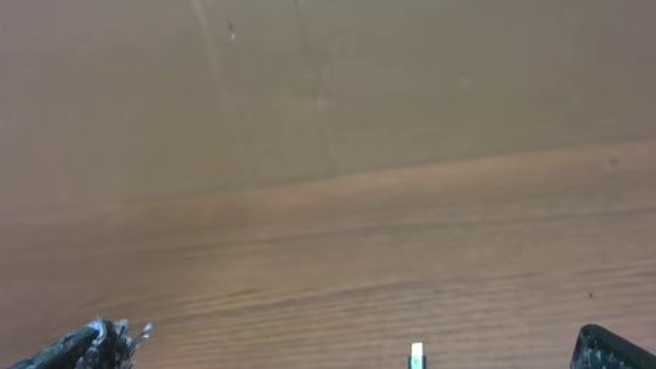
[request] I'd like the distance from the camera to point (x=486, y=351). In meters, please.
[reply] 0.314
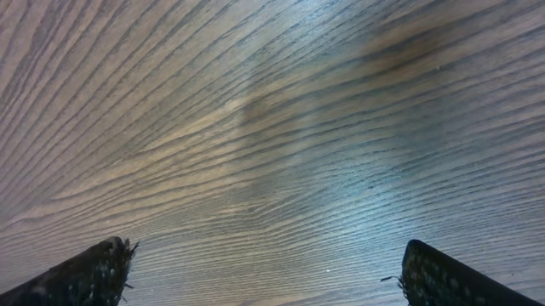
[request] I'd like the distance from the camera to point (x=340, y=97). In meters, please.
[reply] 0.147
